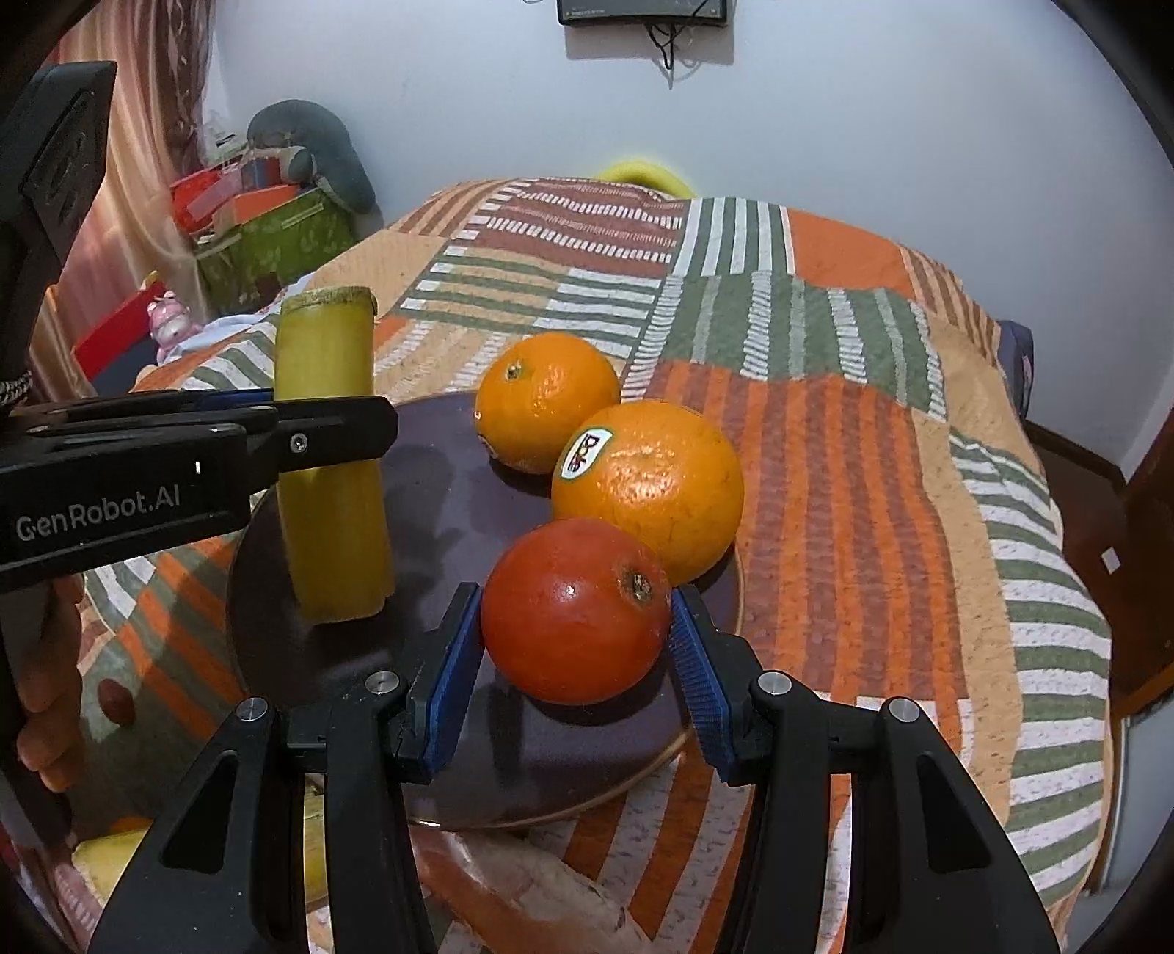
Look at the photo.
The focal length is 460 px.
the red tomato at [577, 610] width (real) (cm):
4.5
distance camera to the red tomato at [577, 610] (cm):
9.4
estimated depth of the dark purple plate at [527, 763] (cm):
11.3
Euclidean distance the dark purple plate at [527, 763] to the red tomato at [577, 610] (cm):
5.8
